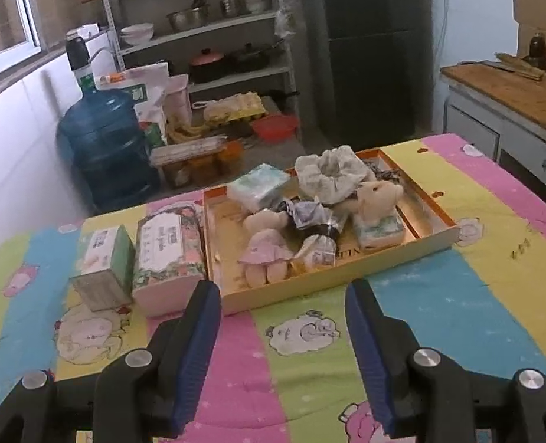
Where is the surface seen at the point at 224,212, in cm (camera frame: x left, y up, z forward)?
(7.6, 1.3, 55.8)

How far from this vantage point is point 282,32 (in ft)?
6.08

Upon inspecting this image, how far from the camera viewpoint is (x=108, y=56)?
1698 millimetres

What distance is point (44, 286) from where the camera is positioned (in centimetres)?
48.4

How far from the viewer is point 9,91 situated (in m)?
0.73

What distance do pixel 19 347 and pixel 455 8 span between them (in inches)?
90.20

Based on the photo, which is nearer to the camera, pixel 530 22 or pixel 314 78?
pixel 530 22

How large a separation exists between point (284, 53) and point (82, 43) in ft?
4.47

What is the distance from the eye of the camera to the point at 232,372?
34.2 centimetres

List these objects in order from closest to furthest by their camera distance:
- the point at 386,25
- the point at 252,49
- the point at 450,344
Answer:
the point at 450,344 < the point at 386,25 < the point at 252,49

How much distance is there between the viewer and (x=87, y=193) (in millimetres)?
1173

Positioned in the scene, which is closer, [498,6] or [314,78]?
[498,6]

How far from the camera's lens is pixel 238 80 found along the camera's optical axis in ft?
6.73

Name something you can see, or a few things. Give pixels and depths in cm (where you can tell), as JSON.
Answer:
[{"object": "blue water jug", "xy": [104, 147]}, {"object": "dark fridge", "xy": [364, 29], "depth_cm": 180.6}, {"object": "table", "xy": [497, 312], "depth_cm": 32.8}, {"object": "shallow orange-rimmed tray", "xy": [432, 238], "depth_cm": 39.9}, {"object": "floral tissue pack", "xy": [166, 253], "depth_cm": 41.2}, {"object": "green-and-white tissue box", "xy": [104, 262], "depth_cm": 40.4}]

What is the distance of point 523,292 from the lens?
33.5cm

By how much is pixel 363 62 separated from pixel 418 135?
2.330 ft

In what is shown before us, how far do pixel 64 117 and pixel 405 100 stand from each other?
196.2 cm

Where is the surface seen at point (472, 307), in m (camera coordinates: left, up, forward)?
(-0.214, -0.097, 0.344)
